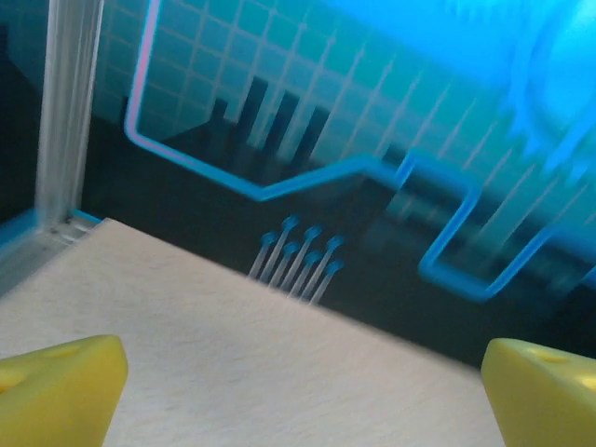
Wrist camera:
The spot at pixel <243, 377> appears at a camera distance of 44.2 cm.
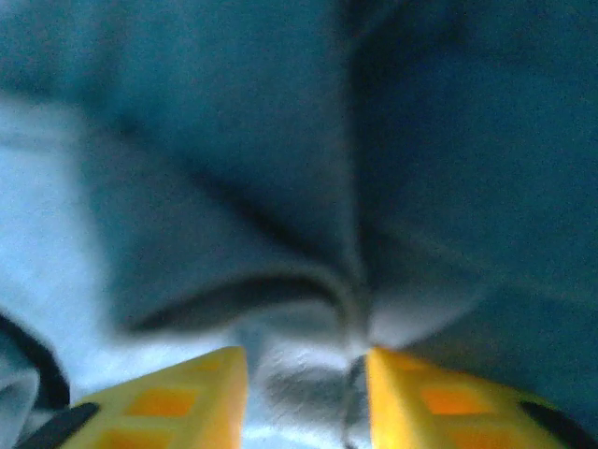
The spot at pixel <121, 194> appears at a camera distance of 10.4 cm.
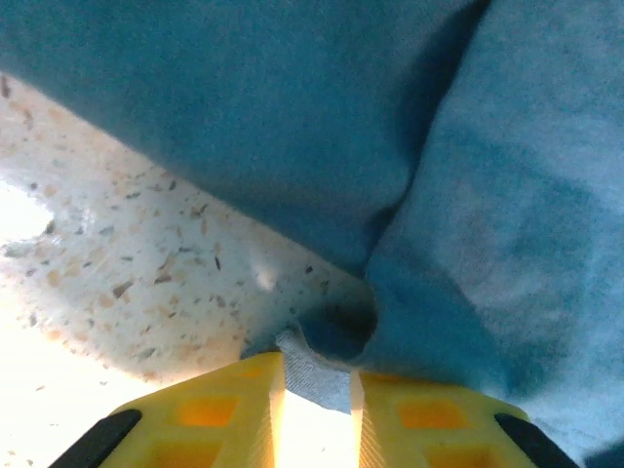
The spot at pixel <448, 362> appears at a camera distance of 7.9 cm.
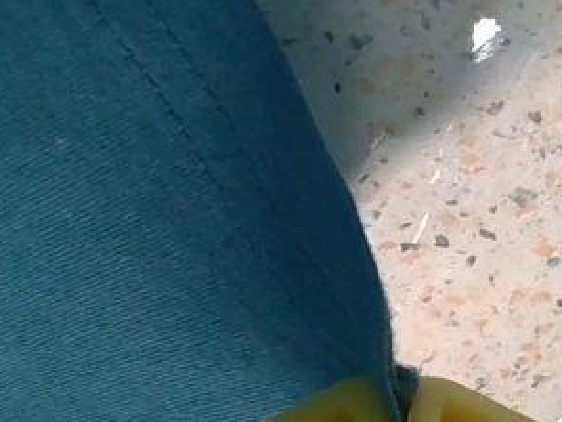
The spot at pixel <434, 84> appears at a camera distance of 10.7 cm.
